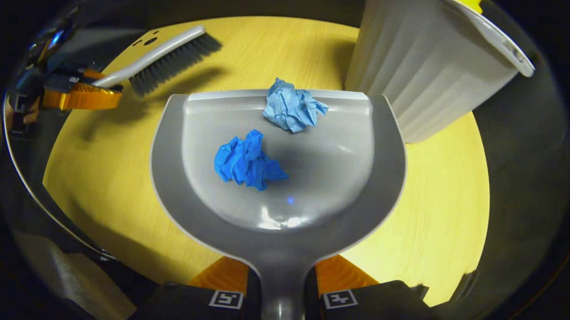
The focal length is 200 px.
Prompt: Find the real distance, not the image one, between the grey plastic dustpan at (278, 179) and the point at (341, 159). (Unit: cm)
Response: 6.0

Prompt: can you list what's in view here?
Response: there's a grey dustpan with two crumpled blue paper balls on it, a brush, a pale ribbed bin-like container and a yellow wood-grain table.

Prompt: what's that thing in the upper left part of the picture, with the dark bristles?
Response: it's a hand brush with a light-coloured handle.

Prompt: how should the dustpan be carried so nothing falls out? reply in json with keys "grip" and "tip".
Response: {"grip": "hold it firmly by the handle", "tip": "keep the open front edge level or tilted slightly up and move slowly"}

